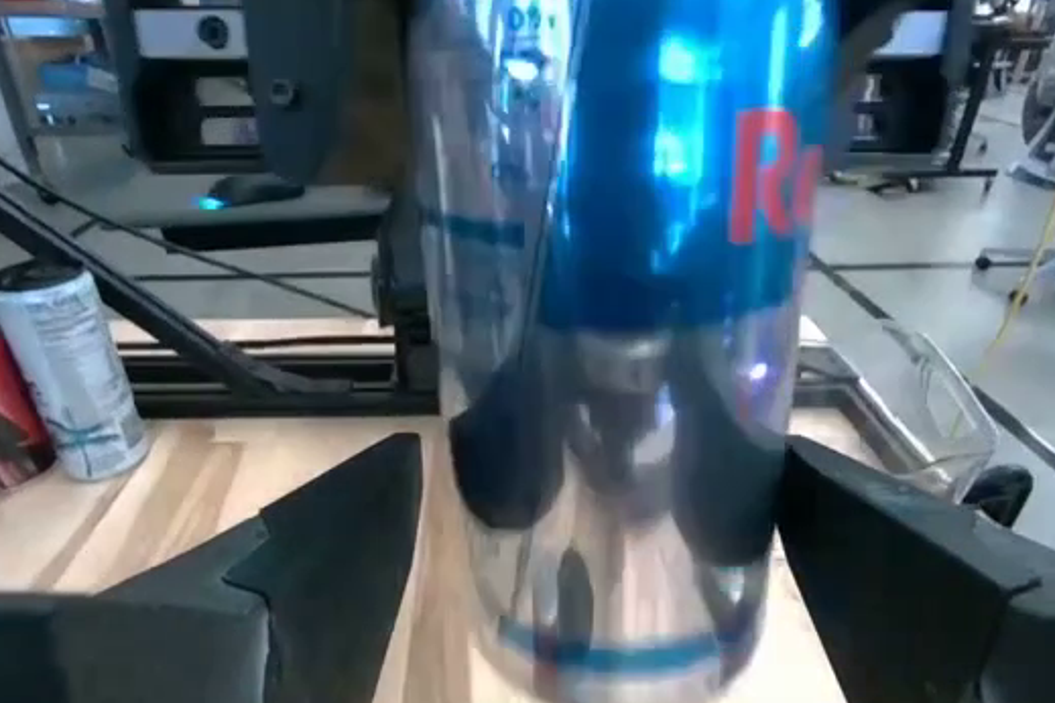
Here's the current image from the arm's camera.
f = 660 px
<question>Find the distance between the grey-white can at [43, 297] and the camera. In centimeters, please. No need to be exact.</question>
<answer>41 cm</answer>
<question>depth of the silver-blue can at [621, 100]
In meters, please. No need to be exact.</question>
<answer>0.07 m</answer>
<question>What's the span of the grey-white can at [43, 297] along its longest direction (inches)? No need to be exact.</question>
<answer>6 in</answer>
